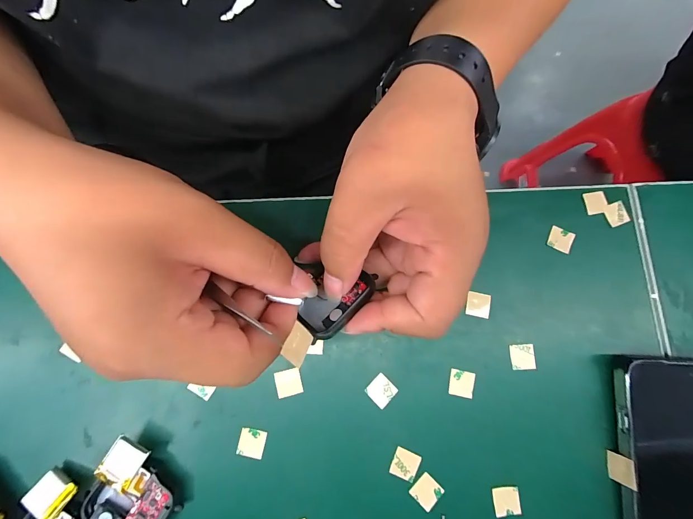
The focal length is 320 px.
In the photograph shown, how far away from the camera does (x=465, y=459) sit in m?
0.193

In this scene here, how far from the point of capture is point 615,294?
21.2cm

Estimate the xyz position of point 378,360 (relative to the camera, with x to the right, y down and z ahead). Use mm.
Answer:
(20, 63, 201)

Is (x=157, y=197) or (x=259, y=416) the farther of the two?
(x=259, y=416)

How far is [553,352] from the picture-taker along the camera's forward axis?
20.6cm

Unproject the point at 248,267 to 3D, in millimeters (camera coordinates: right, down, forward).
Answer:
(-42, 3, 136)

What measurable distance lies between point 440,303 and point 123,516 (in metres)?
0.208

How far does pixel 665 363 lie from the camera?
18.9cm

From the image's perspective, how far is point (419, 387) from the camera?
19.8cm

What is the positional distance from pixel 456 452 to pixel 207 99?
0.279 meters

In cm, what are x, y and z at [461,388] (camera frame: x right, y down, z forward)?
(7.1, 8.0, 19.9)

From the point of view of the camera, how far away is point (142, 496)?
17.6cm

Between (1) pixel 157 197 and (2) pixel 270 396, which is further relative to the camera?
(2) pixel 270 396

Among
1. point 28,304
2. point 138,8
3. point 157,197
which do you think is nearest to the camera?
point 157,197

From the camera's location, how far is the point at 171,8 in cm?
18.0

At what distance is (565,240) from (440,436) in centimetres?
15.3

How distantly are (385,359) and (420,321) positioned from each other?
0.068 m

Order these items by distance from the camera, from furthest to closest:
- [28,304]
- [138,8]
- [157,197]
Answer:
[28,304] → [138,8] → [157,197]

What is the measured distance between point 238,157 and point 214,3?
0.399 feet

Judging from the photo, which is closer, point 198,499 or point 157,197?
point 157,197

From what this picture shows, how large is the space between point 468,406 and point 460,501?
53 mm

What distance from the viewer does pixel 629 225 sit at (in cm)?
22.1

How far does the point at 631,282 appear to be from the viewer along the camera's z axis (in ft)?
0.696
